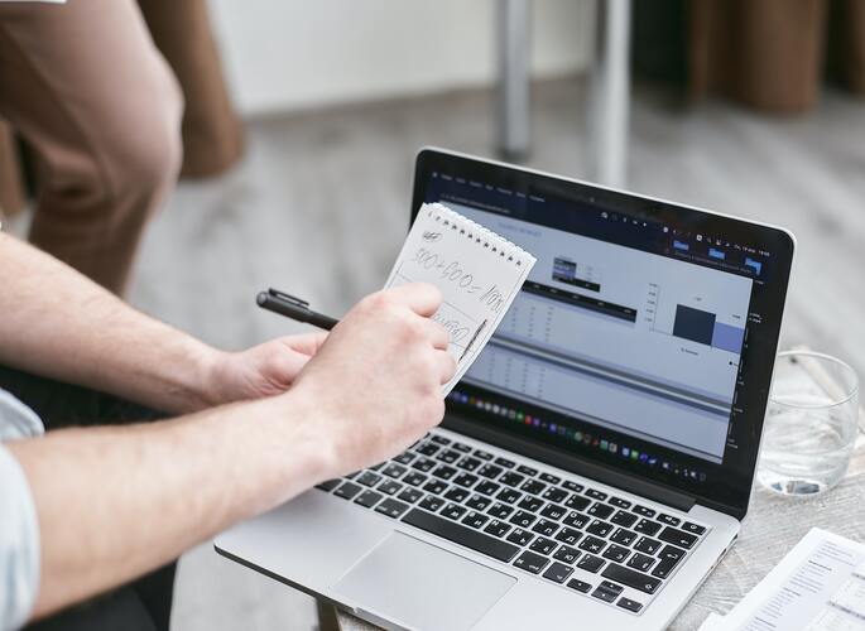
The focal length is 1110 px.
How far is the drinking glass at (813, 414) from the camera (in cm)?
86.7
